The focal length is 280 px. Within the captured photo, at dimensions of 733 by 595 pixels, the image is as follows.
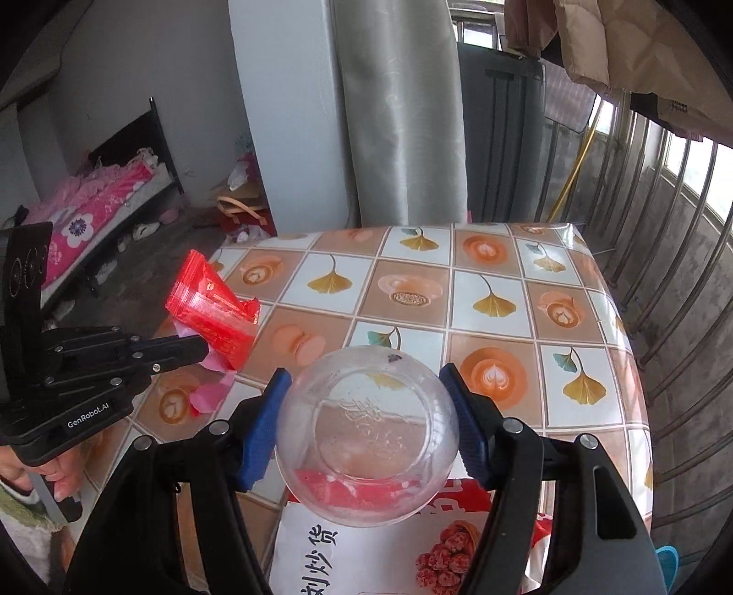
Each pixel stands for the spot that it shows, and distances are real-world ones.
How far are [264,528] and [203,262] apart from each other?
198 mm

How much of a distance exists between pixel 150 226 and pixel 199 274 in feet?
7.36

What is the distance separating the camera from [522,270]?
0.33 m

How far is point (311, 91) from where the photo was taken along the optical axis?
0.57m

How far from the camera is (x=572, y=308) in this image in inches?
10.85

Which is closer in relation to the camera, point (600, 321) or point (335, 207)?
point (600, 321)

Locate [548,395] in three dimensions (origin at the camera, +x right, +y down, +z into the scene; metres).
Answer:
(0.166, 0.085, 0.208)

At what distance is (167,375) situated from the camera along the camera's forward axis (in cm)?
24.9

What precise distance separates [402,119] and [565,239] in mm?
445

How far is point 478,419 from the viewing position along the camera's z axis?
8.0 centimetres

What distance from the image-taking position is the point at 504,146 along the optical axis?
591 millimetres

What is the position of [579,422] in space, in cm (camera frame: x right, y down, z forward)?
(19.2, 10.8, 18.1)

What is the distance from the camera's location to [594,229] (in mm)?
1083

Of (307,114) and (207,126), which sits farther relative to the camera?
(207,126)

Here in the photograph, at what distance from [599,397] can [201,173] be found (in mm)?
2194

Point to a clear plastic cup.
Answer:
[367,440]

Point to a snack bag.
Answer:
(330,549)

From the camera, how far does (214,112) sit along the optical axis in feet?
4.04

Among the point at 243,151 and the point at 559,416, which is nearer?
the point at 559,416
